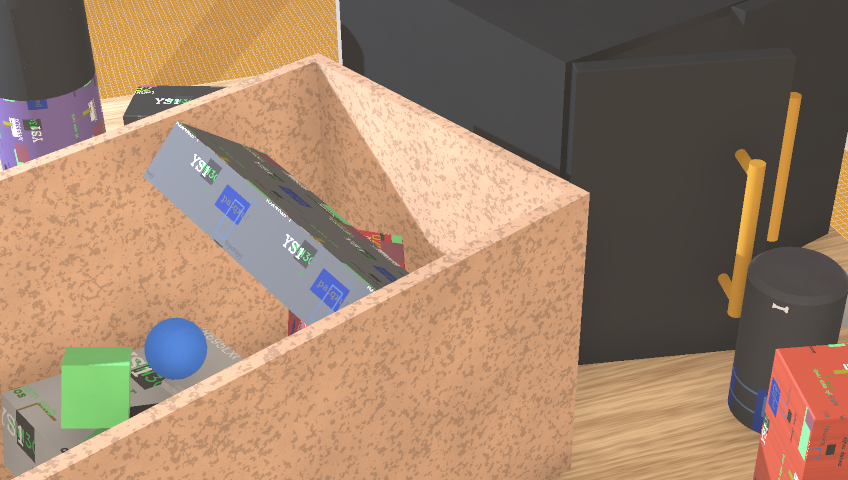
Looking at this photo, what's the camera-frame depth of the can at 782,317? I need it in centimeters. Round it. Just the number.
84

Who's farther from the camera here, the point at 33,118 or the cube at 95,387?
point at 33,118

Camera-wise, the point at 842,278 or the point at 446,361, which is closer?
point at 446,361

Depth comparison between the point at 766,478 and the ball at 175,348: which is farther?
ball at 175,348

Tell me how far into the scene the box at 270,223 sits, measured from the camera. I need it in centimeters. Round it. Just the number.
75

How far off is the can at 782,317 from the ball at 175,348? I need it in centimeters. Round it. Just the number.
39

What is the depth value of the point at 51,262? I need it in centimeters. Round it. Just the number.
83

